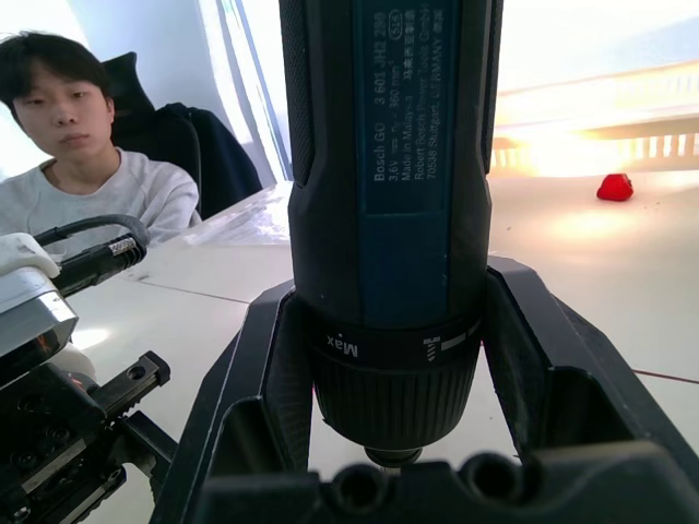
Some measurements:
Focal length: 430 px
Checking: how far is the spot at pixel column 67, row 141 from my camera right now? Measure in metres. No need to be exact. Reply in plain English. In this image, the depth of the spot at pixel column 67, row 141 is roughly 0.82 m.
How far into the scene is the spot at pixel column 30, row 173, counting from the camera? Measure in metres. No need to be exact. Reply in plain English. The camera's distance to the spot at pixel column 30, row 173 comes out to 0.87 m.
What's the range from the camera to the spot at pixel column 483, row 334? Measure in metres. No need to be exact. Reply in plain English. The distance from the camera to the spot at pixel column 483, row 334 is 0.09 m.
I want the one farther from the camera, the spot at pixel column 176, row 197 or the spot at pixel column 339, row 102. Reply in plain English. Comparing how far the spot at pixel column 176, row 197 and the spot at pixel column 339, row 102 are from the camera, the farther is the spot at pixel column 176, row 197.
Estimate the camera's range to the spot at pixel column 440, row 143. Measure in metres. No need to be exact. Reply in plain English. The camera is separated from the spot at pixel column 440, row 143 by 0.06 m.
